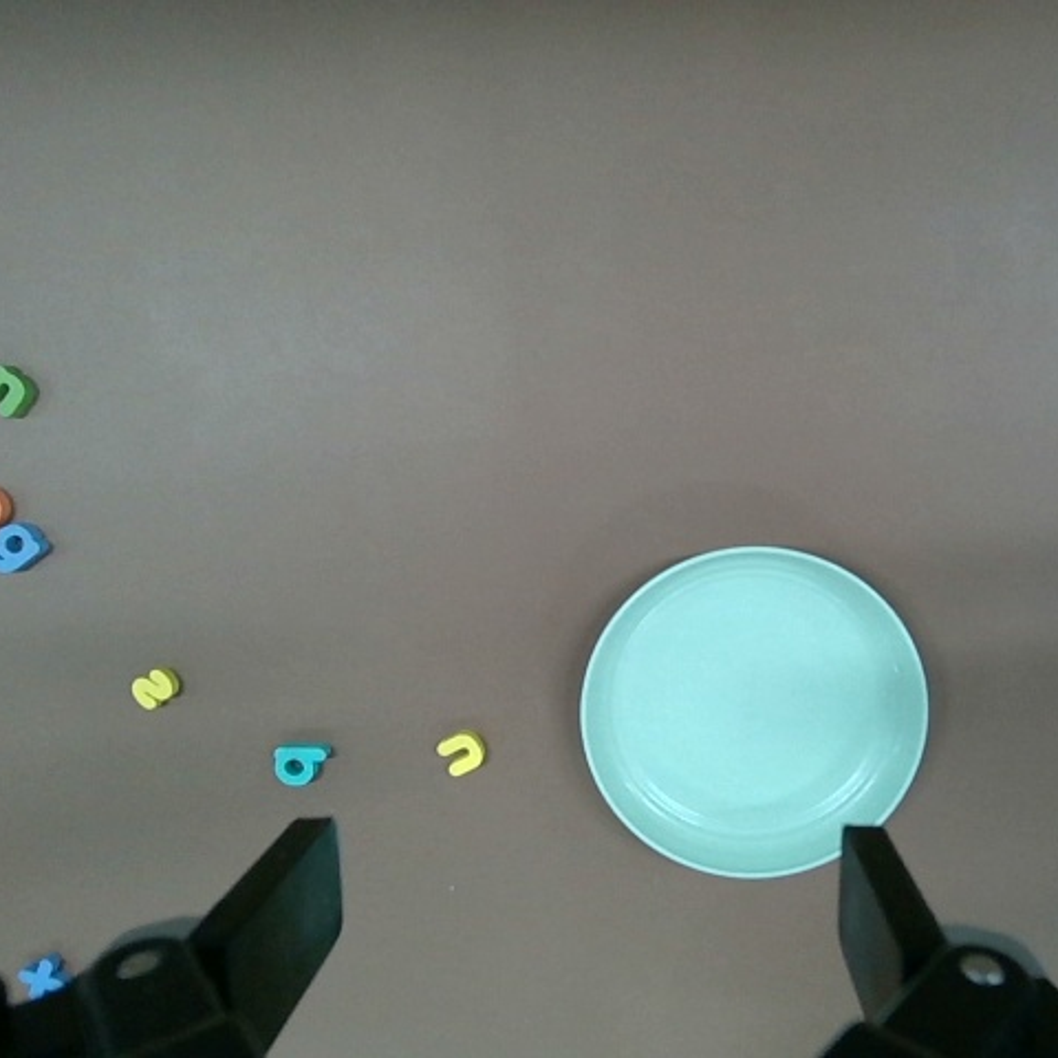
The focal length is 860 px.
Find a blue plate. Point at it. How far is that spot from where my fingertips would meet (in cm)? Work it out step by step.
Where the fingertips would meet: at (597, 843), depth ≈ 16.4 cm
Blue plate: at (752, 706), depth ≈ 50.7 cm
Ahead = object depth - fingertip depth = 50.7 - 16.4 = 34.3 cm
Right of the fingertips ≈ 7.0 cm
Down from the fingertips ≈ 4.3 cm
Straight-line distance = √(ahead² + right² + down²) = √(34.3² + 7.0² + 4.3²) = 35.3 cm
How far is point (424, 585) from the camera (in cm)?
50.5
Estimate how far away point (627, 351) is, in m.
0.484
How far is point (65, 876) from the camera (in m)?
0.539
